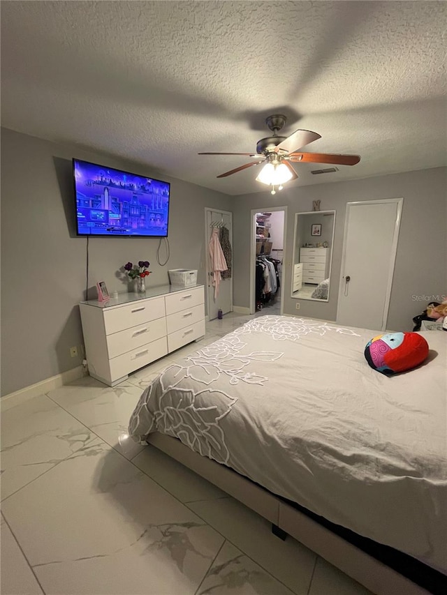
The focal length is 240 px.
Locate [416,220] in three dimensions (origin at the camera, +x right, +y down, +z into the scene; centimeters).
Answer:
(262, -104, 328)

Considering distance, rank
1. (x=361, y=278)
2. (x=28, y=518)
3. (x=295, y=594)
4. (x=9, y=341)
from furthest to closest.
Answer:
1. (x=361, y=278)
2. (x=9, y=341)
3. (x=28, y=518)
4. (x=295, y=594)

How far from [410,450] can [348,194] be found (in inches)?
146

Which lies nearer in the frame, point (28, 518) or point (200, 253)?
point (28, 518)

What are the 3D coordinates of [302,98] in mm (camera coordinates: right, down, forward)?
(529, -1339, 1628)

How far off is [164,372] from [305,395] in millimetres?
880

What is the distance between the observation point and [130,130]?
204 centimetres

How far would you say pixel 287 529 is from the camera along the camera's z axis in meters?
1.14

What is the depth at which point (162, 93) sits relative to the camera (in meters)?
1.56

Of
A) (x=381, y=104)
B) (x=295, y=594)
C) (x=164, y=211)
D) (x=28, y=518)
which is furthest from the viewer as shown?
(x=164, y=211)

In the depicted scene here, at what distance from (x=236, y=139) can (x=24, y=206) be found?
1972 millimetres

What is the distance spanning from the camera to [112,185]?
8.37 ft

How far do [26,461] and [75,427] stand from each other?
13.5 inches

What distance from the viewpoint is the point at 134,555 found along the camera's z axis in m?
1.16

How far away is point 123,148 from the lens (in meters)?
2.44

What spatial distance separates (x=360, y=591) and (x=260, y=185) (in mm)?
4189

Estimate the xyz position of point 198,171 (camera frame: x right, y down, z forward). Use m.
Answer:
(-0.33, -1.67, 3.21)

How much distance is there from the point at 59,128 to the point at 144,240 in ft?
4.54

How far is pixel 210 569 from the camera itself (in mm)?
1104

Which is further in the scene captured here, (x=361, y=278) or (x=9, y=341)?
(x=361, y=278)

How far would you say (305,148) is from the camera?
2.51 metres

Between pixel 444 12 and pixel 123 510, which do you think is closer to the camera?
pixel 444 12

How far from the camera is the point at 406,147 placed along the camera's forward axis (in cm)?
244
